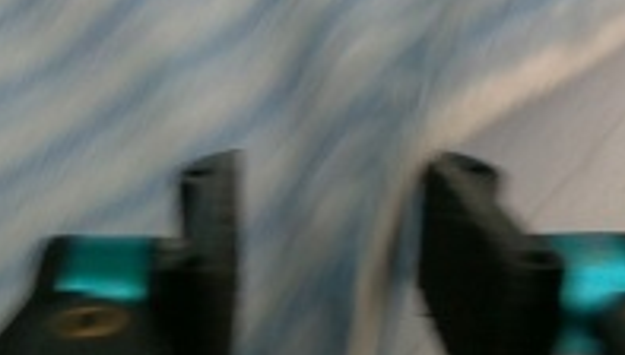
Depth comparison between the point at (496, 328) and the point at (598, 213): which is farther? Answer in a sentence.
The point at (598, 213) sits farther back.

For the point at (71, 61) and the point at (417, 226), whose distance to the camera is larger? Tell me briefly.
Looks like the point at (71, 61).

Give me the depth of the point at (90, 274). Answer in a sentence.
The point at (90, 274) sits about 7.3 cm away.

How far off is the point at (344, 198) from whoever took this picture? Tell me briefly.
10.5 cm from the camera.

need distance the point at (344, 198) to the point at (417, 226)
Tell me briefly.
About 1.2 cm, straight-line.

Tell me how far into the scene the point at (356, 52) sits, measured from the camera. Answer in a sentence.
That's 12.0 cm.

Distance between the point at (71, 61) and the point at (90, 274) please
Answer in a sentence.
My estimate is 7.0 cm.

